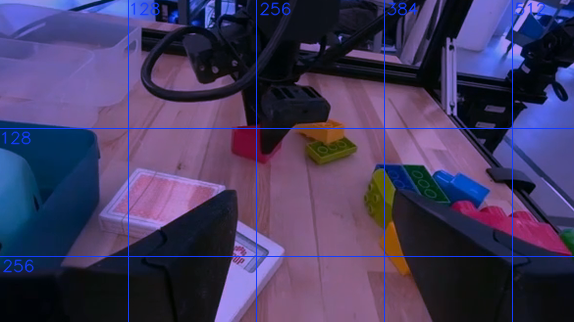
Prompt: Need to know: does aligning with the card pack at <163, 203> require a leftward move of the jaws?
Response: yes

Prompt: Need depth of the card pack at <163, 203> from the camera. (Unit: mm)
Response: 285 millimeters, roughly.

